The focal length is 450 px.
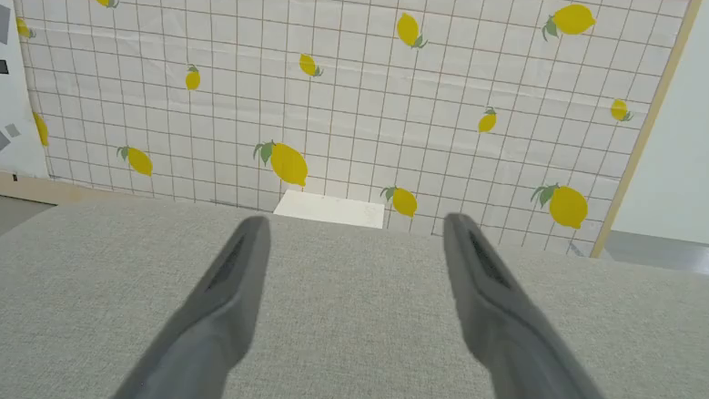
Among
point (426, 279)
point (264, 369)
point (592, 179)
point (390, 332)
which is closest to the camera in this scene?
point (264, 369)

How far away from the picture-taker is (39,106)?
0.921 meters

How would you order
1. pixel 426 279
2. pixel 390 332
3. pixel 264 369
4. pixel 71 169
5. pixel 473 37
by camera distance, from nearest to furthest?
pixel 264 369, pixel 390 332, pixel 426 279, pixel 473 37, pixel 71 169

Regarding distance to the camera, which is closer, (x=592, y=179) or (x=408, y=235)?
(x=408, y=235)

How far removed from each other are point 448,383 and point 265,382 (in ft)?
0.350

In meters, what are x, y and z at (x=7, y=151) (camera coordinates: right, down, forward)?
(-0.797, -0.110, 0.979)

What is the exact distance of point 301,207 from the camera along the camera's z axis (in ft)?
2.963

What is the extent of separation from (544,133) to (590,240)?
263 mm

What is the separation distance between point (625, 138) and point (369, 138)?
482 millimetres

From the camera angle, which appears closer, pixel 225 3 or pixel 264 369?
pixel 264 369

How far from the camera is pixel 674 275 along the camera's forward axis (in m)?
0.434

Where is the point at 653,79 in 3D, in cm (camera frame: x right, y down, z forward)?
(53.4, -21.4, 79.7)

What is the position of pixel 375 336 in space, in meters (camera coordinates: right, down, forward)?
(0.013, 0.089, 0.290)

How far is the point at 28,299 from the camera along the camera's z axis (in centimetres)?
29.6

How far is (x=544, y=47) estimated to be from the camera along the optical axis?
0.789 m

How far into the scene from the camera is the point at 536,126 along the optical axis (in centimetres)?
84.9

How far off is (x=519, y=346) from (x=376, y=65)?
2.631ft

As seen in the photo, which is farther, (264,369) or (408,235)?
(408,235)

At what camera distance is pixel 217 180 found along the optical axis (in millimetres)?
964

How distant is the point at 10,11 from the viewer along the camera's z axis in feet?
2.728

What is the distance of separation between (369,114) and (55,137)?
0.697 m

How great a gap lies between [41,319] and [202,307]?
272 mm

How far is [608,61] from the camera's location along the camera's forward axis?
0.790m
